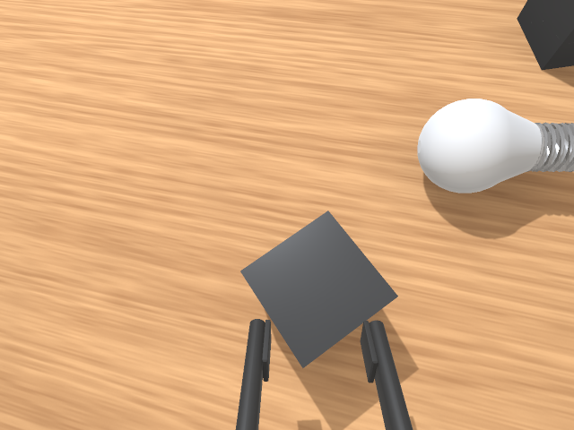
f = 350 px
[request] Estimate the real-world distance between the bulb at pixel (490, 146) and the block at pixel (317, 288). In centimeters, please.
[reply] 10.5 cm
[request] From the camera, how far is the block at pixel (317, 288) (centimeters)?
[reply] 15.1 cm
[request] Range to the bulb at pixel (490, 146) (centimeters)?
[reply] 16.5 cm
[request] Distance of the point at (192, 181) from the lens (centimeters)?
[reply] 22.6 cm
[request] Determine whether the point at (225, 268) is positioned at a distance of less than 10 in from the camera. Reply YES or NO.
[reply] YES
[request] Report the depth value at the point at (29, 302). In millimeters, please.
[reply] 206 mm
